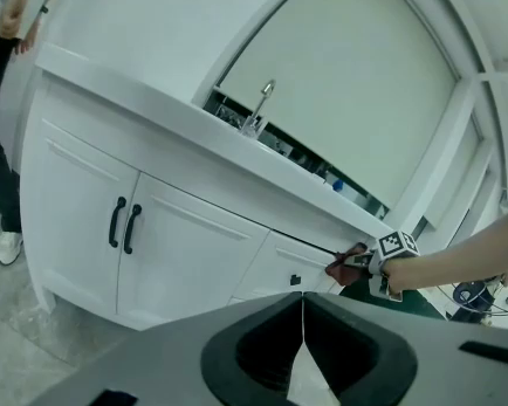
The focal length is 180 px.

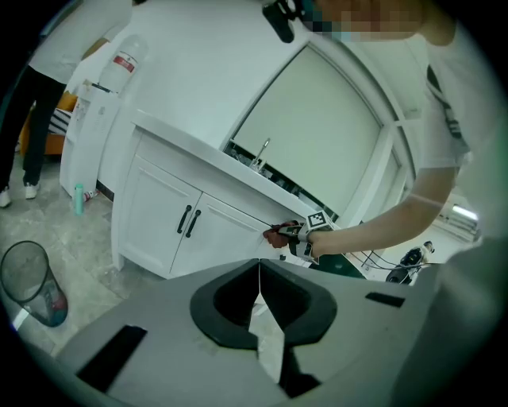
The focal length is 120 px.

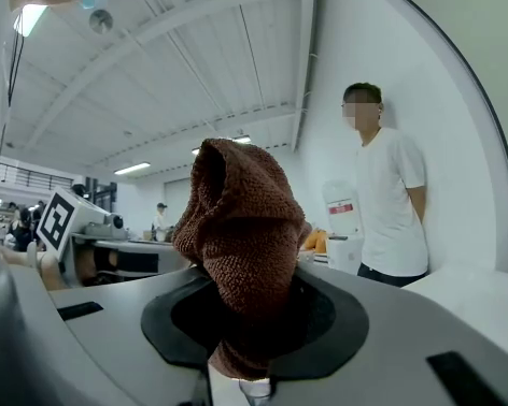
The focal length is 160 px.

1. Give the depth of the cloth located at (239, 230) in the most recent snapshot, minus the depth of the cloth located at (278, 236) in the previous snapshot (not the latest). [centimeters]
-37.6
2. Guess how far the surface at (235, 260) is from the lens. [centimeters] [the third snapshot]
6.7
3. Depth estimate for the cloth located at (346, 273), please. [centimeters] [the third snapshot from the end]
43.2
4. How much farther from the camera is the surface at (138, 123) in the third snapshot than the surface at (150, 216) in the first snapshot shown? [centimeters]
193.0
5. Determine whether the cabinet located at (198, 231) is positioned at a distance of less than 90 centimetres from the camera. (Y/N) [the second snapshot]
Y
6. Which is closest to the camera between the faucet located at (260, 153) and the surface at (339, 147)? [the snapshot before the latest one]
faucet located at (260, 153)
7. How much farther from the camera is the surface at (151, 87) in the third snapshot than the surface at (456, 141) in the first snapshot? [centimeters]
75.5
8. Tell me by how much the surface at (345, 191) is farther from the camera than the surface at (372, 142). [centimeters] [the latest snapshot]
57.0
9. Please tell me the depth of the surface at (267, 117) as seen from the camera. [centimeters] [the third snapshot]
254.4
